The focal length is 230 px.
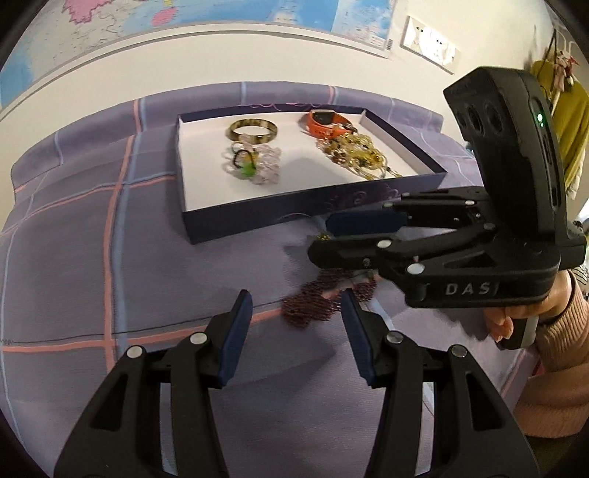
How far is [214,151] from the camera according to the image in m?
0.22

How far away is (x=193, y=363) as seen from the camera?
6.1 centimetres

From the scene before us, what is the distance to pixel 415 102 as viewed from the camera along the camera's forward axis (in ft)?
1.50

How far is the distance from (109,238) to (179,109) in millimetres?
239

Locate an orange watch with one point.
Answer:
(326,121)

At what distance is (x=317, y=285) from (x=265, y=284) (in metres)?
0.03

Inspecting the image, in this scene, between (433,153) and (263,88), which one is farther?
(433,153)

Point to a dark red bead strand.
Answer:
[313,301]

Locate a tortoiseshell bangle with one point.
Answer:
(253, 129)

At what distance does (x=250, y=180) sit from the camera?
200 mm

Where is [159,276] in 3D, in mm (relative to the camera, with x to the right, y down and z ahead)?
(-90, 25, 128)

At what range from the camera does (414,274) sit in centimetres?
7.9

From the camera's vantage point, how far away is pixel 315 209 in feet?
0.59

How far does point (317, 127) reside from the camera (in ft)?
0.87

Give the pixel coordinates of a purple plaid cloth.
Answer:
(92, 257)

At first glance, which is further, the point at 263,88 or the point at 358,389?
the point at 263,88

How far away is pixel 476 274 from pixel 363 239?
0.07m

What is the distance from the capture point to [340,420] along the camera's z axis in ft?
0.30

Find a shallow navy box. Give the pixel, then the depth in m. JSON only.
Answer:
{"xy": [279, 217], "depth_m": 0.168}

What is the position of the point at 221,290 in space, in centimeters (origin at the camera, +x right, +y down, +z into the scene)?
(-4.6, 3.3, 13.2)

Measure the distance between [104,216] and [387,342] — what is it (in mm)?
220

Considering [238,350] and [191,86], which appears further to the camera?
[191,86]
